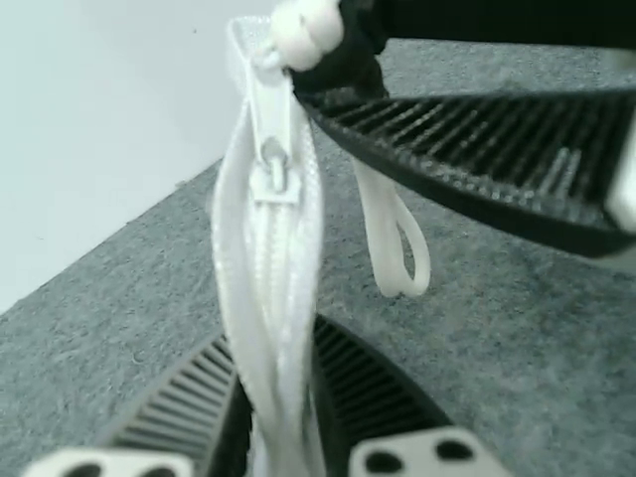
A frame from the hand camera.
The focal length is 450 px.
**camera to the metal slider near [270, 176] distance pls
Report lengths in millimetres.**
Around 100 mm.

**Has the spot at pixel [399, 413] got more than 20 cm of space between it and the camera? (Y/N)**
N.

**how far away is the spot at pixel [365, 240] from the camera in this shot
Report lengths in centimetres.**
Close to 30.4 cm.

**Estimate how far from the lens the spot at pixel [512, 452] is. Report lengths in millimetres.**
Roughly 207 mm.

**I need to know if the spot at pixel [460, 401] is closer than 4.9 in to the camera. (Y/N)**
N.

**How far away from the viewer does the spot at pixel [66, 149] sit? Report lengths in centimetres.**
I'd say 38.6 cm.

